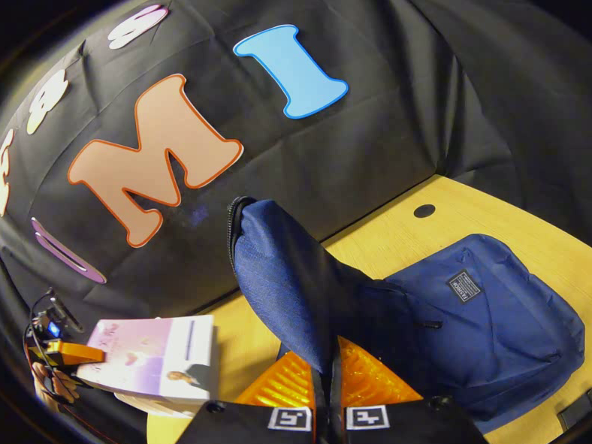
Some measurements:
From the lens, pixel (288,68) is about 0.438 m away.
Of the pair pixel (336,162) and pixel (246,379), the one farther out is pixel (336,162).
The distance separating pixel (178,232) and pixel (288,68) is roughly 0.487 m.
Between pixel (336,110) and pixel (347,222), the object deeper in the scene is pixel (347,222).
